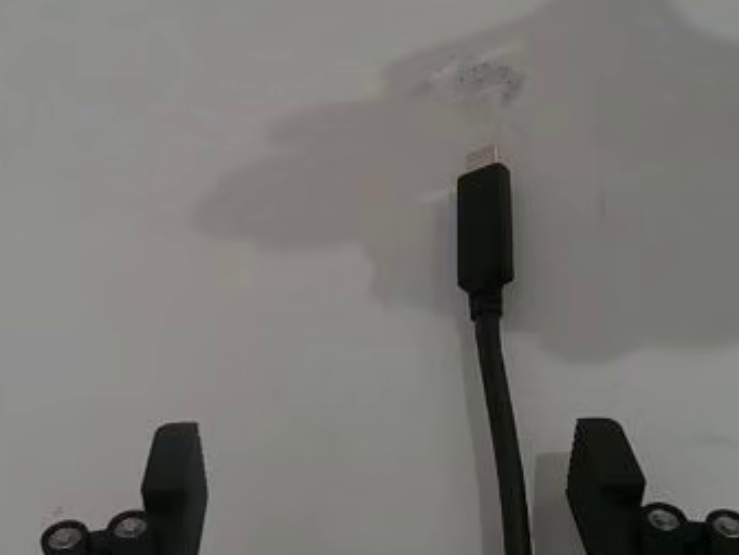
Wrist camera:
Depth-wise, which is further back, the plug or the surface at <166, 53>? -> I think the surface at <166, 53>.
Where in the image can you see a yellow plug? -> I can't see the yellow plug here.
